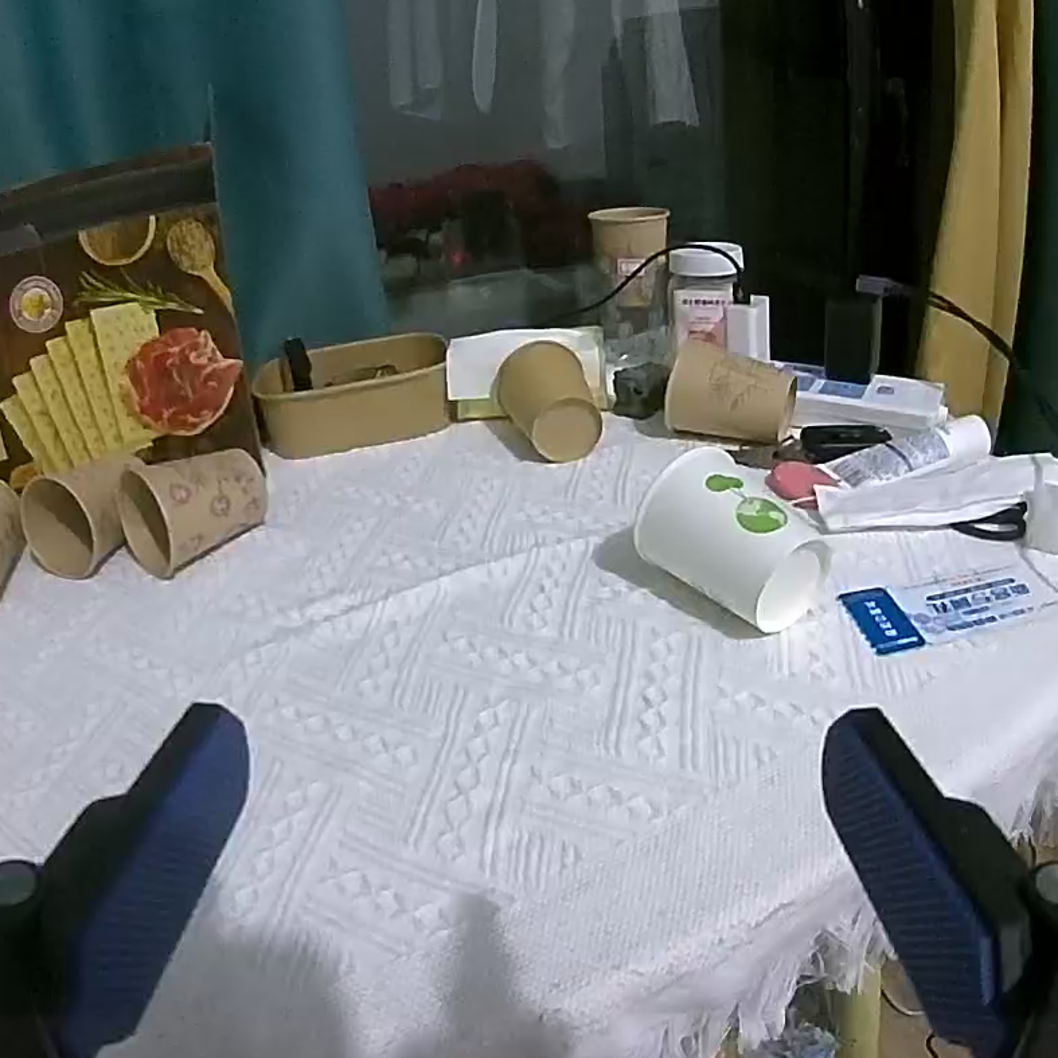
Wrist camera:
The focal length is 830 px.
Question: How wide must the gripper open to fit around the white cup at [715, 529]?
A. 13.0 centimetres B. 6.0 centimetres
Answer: B

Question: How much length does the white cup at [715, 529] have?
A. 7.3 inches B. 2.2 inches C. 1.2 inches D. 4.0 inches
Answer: D

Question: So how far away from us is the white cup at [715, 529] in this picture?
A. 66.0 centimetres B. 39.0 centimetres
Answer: B

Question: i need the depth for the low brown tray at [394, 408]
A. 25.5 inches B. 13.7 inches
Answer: A

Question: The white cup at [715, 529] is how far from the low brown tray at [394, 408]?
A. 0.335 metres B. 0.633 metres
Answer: A

